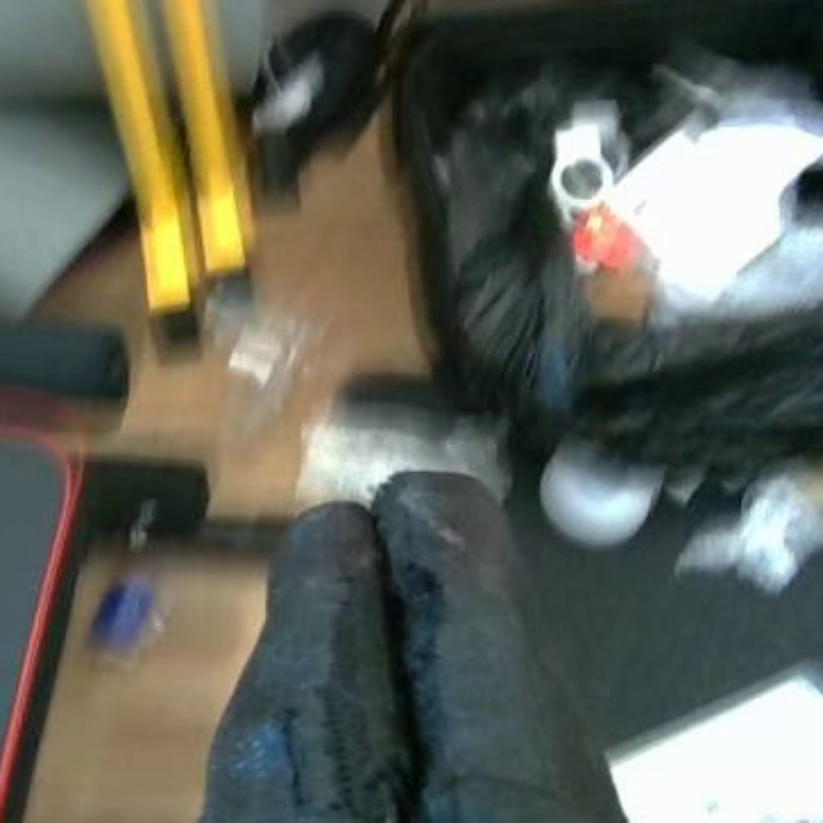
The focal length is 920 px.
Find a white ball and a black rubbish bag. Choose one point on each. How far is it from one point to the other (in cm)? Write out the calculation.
White ball: pixel (599, 502), depth ~ 87.4 cm
Black rubbish bag: pixel (740, 395), depth ~ 85.7 cm
Difference in the image plane ~ 16.3 cm
Depth difference = 87.4 - 85.7 = 1.7 cm
Distance = sqrt(difference in the image plane**2 + depth difference**2) = sqrt(16.3**2 + 1.7**2) = 16.4 cm
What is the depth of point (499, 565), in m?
0.078
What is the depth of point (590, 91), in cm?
98.9
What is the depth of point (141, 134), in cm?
102.0
